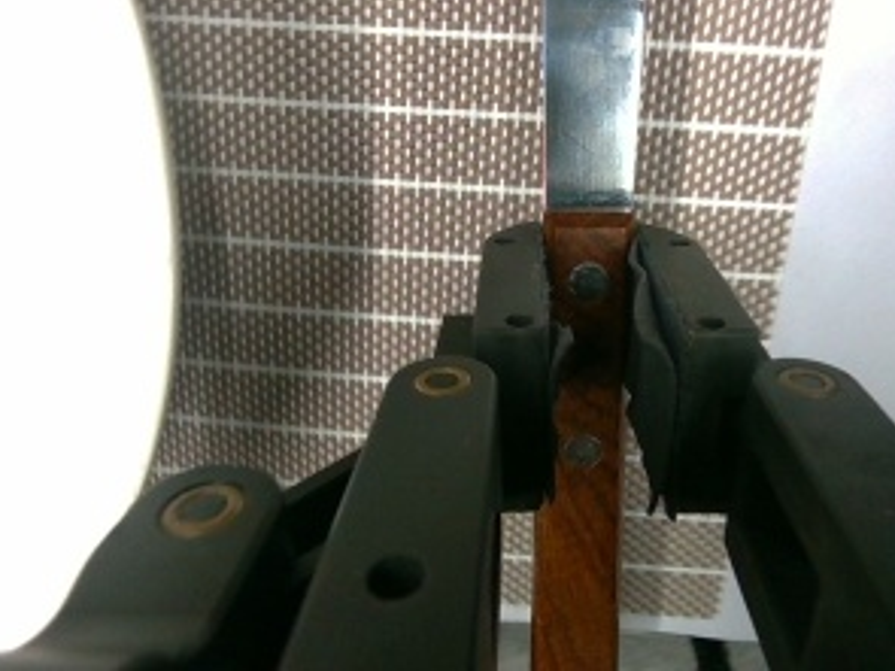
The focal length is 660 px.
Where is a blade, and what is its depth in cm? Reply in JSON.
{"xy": [577, 116], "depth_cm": 9.2}
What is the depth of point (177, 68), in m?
0.113
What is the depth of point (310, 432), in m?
0.134
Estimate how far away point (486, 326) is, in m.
0.078
